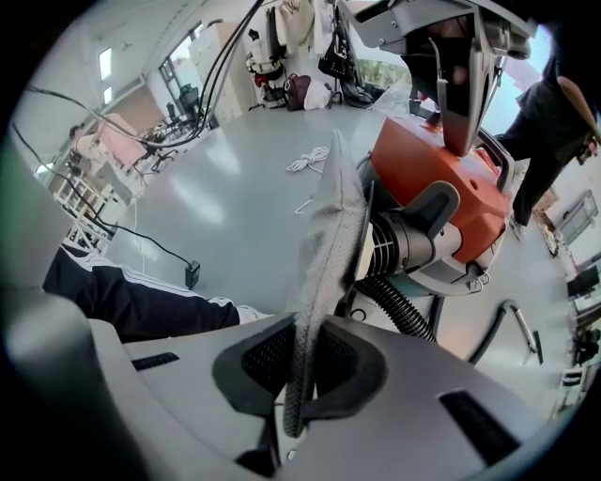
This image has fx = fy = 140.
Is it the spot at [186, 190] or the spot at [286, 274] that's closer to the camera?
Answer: Should be the spot at [286, 274].
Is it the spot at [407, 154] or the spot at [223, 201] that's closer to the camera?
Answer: Should be the spot at [407, 154].
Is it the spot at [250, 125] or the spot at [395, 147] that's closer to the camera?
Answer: Should be the spot at [395, 147].
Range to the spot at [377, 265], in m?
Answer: It's roughly 0.149m from the lens.
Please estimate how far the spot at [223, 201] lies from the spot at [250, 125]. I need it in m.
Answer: About 1.164m.
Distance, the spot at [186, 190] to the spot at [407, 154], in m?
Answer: I get 1.178m.
